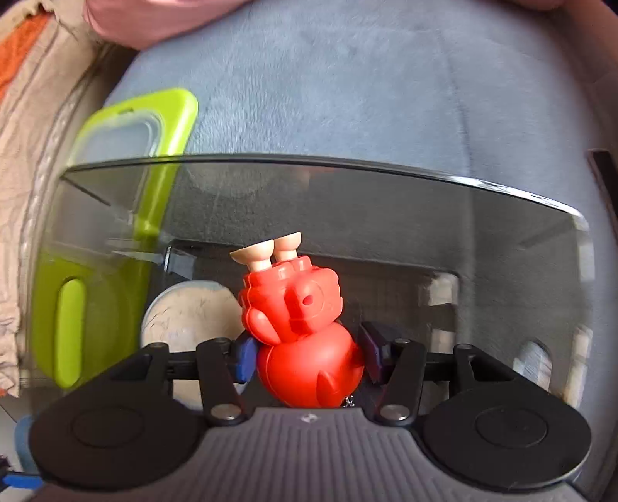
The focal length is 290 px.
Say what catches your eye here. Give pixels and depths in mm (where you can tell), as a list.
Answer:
- white round cup lid (185, 313): 197 mm
- shiny metal tray (347, 201): 234 mm
- pink cushion (154, 19)

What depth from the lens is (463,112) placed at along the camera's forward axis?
23.6 cm

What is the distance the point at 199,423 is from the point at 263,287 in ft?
0.210

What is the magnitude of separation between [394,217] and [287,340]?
0.157 m

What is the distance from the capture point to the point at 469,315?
20.5 centimetres

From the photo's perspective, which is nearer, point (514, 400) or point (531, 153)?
point (514, 400)

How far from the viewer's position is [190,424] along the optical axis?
0.169ft

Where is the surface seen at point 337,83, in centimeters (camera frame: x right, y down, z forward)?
(2.7, -19.1, 25.9)

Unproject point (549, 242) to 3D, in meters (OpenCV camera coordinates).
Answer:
(0.221, -0.021, 0.202)

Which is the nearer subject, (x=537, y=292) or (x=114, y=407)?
(x=114, y=407)

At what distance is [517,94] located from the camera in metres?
0.233

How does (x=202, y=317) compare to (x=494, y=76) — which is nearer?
(x=202, y=317)

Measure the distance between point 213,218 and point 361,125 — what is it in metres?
0.161

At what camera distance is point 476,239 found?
0.214 meters

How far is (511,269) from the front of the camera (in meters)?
0.205

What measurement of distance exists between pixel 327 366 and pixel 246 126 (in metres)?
0.243

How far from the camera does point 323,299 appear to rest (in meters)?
0.112

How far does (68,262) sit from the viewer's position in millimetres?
241
